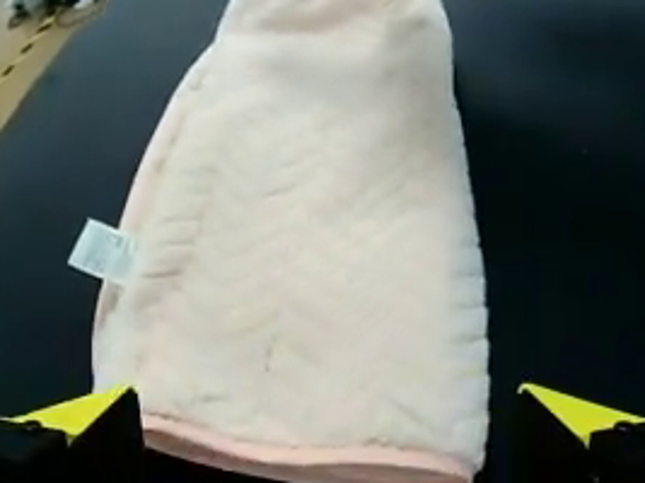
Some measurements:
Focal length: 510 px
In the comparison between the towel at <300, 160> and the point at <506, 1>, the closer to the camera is the towel at <300, 160>.
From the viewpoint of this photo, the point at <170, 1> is 17.8 inches away.
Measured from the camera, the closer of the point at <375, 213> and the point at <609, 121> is the point at <375, 213>.
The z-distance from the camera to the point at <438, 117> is 10.4 inches.
